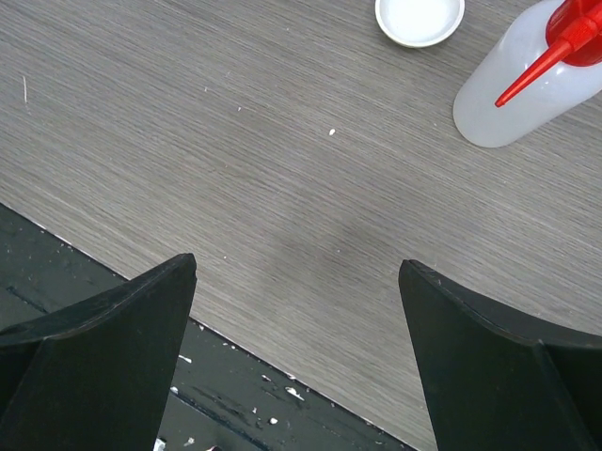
[request] The bottle at (x=544, y=32) should sit in the middle of the final image. Trimming is not allowed, only adding canvas: which side, left or right? Return JSON.
[reply] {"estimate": "right"}
[request] Would shoving the bottle at (x=544, y=32) rightward bring it closer to the middle of the picture? Return JSON.
[reply] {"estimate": "no"}
[request] Which side of the frame should the arm head for if it wants to touch the white dish at (x=412, y=23): right or left? Return JSON.
[reply] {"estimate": "right"}
